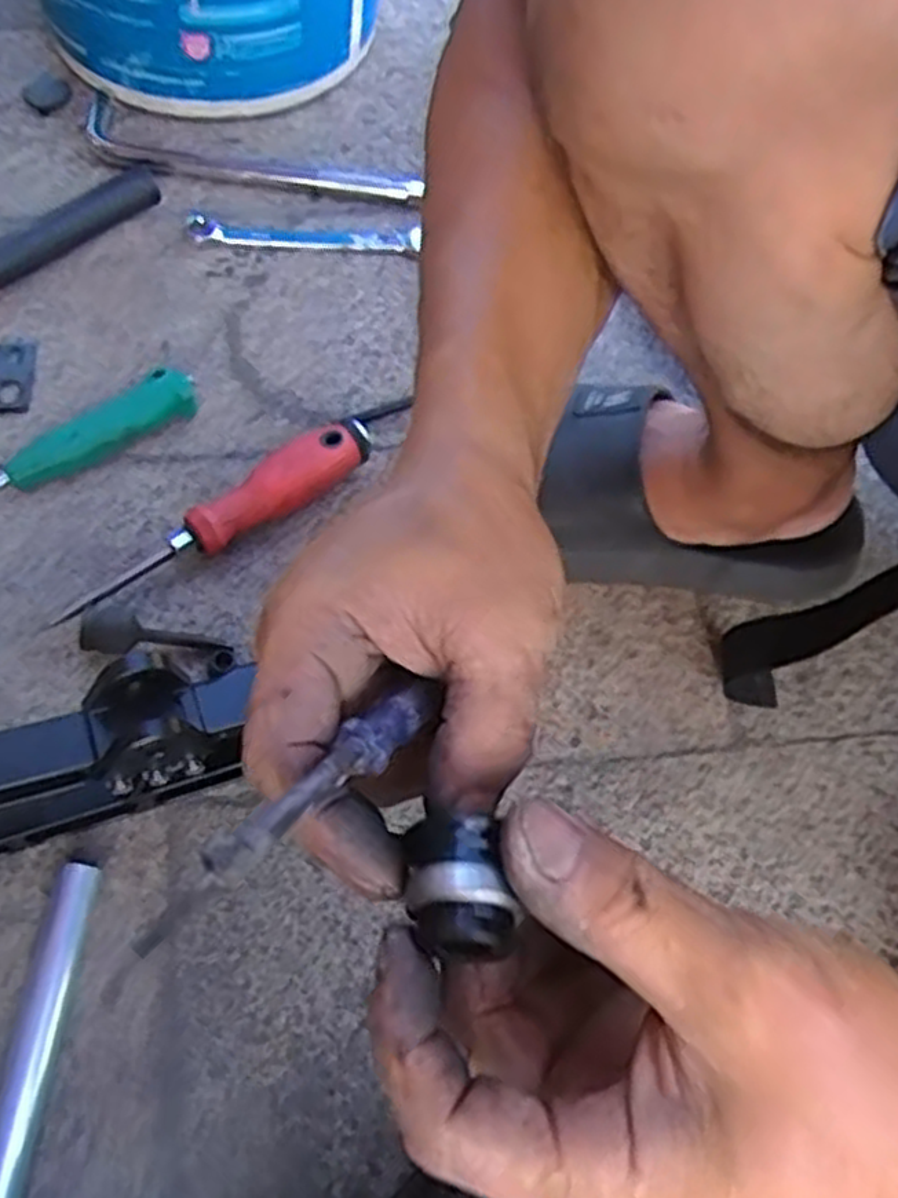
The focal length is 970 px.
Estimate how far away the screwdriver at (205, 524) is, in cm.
53.0
